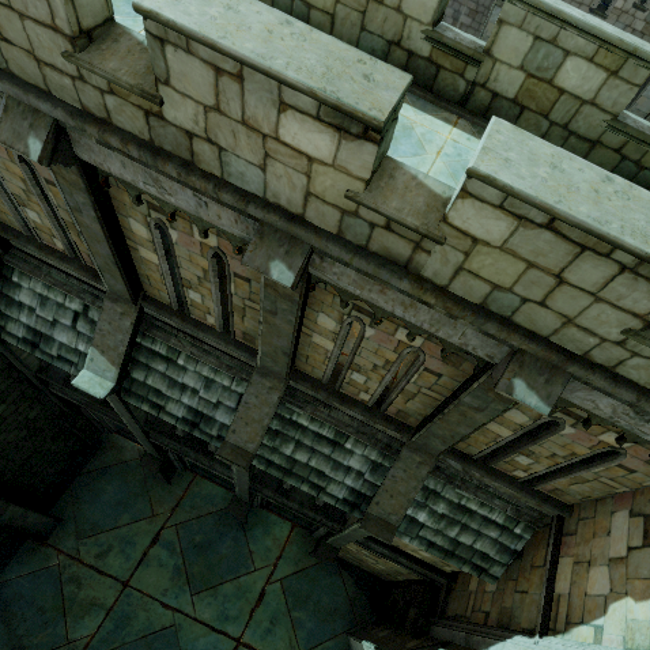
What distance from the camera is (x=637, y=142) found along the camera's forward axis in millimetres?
5625

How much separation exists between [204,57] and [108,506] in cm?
1676

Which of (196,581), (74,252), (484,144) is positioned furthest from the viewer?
(196,581)

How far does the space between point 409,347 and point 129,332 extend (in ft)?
18.7

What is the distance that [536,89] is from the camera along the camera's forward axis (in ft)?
18.9

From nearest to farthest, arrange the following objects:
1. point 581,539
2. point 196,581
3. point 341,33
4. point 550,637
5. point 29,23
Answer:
point 29,23, point 341,33, point 550,637, point 581,539, point 196,581

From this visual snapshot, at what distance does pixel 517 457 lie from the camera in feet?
23.7

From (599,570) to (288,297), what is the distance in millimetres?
6664

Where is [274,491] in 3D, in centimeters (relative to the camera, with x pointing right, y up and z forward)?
(-130, -444, 1169)

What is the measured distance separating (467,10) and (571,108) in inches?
748

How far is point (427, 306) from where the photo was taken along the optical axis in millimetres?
4783

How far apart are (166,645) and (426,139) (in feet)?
55.4

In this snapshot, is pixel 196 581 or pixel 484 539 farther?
pixel 196 581

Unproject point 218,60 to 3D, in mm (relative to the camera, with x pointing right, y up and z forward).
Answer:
(-866, 2200, 3775)

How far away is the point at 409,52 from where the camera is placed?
6209mm

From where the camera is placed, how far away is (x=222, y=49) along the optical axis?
143 inches

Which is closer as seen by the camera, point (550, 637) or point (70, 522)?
point (550, 637)

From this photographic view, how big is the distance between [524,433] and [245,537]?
12.9 metres

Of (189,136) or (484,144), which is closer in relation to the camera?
(484,144)

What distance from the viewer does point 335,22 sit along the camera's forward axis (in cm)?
641

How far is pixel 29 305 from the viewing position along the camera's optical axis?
32.9 feet

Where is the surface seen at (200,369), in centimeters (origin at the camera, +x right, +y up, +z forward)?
(-256, -94, 942)

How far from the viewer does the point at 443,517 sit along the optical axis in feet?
29.4
